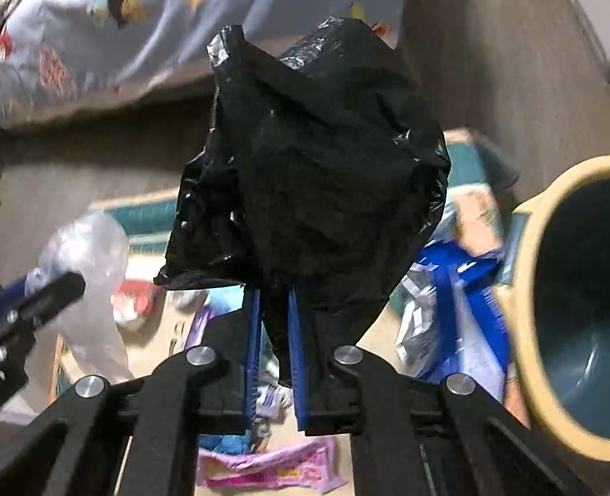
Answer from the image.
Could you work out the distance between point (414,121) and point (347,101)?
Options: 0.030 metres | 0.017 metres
0.030 metres
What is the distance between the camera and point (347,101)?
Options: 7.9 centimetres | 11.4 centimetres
11.4 centimetres
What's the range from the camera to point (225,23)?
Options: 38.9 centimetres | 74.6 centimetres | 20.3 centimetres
38.9 centimetres
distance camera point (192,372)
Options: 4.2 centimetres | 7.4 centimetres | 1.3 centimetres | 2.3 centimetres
7.4 centimetres
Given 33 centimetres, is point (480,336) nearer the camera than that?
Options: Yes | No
Yes
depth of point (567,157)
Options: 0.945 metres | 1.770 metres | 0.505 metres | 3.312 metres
0.505 metres
